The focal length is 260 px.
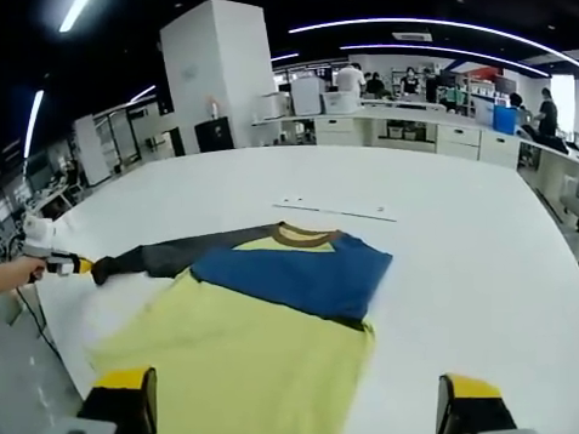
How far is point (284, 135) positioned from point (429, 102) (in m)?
3.559

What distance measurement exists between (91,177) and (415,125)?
660.0 centimetres

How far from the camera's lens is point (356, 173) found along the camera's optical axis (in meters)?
0.756

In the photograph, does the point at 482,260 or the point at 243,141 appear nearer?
the point at 482,260

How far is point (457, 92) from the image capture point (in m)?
4.071

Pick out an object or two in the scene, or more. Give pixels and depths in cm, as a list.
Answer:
- white table (463,307): 27.3 cm
- blue panel (299,274): 37.8 cm
- thin pale strip (336,210): 56.0 cm
- brown collar (302,235): 47.5 cm

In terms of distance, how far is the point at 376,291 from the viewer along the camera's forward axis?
331mm

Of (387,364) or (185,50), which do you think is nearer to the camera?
(387,364)

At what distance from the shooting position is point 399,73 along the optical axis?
16.555 ft

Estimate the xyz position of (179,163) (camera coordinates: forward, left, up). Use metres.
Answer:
(1.391, 0.644, 0.335)

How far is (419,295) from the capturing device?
30.9cm

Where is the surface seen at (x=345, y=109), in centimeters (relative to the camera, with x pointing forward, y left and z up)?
(222.8, -51.3, 102.6)

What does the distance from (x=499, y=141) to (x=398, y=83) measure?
14.081 ft

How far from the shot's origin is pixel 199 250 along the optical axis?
48.4cm

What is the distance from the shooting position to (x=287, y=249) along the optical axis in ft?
1.457

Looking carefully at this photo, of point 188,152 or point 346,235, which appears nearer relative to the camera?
point 346,235

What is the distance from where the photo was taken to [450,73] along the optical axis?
402.6 centimetres

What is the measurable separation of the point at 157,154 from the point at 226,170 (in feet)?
16.815
